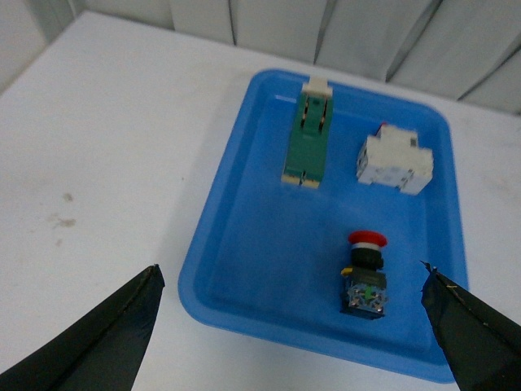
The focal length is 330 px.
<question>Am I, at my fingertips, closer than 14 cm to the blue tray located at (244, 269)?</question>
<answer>No.</answer>
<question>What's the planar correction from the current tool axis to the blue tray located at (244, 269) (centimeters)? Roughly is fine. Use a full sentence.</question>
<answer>The in-plane displacement from the gripper axis to the blue tray located at (244, 269) amounts to 2 cm to the left and 15 cm down.</answer>
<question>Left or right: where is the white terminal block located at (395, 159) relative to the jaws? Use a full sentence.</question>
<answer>To line up with the white terminal block located at (395, 159), the gripper must shift right.</answer>
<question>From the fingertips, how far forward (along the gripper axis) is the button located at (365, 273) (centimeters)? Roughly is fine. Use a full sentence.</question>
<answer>Along the tool axis, the button located at (365, 273) sits beyond the tool tip by 14 cm.</answer>
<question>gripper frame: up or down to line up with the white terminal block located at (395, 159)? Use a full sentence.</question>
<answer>To aim directly at the white terminal block located at (395, 159), the end effector must shift, in its own frame, down.</answer>
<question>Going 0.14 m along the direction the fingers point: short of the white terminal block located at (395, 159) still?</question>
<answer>Yes.</answer>
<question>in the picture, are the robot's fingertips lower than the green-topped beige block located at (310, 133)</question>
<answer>Yes.</answer>
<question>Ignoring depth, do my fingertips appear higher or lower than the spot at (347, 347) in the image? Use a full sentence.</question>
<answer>The fingertips are higher in the image.</answer>
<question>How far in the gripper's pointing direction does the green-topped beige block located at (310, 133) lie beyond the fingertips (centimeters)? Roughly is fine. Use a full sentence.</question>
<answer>For the fingertips to be even with the green-topped beige block located at (310, 133), the arm must advance 28 cm.</answer>
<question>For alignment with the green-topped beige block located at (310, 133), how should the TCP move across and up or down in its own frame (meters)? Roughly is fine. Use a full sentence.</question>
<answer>The sideways and vertical offset from the gripper's axis to the green-topped beige block located at (310, 133) is 0.05 m to the right and 0.05 m down.</answer>
